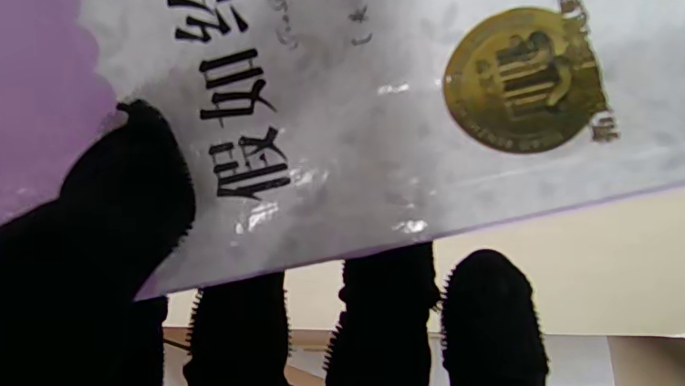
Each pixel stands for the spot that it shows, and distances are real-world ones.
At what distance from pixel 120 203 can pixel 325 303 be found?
11.91 inches

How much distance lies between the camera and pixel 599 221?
0.955 feet

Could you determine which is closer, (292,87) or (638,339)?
(292,87)

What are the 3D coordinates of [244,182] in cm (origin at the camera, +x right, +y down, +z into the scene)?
(-2.0, -0.2, 9.9)

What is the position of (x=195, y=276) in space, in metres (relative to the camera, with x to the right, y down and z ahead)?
(-0.031, 0.018, 0.102)

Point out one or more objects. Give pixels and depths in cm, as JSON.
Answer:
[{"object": "cover", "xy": [377, 66], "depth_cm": 9.6}]

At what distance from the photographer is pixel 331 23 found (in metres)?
0.094

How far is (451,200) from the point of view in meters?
0.101

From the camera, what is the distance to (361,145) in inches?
3.88

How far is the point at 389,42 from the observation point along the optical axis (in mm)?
96

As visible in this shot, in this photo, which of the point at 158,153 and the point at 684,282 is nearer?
the point at 158,153

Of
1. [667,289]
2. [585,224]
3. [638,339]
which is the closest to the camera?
[585,224]

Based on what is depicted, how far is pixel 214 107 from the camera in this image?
96 millimetres

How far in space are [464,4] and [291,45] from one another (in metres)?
0.031

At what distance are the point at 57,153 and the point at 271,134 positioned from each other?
0.047 metres

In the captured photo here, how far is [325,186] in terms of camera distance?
0.327 feet

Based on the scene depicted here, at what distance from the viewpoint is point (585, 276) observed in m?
0.360
